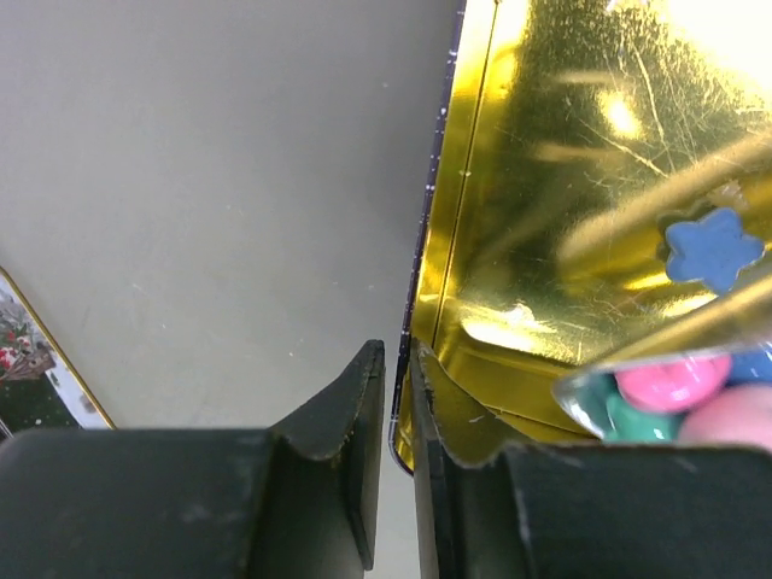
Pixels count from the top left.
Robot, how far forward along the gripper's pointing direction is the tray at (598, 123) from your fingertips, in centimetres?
It's 4.9 cm.
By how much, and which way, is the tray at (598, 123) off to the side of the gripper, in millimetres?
Close to 61 mm right.
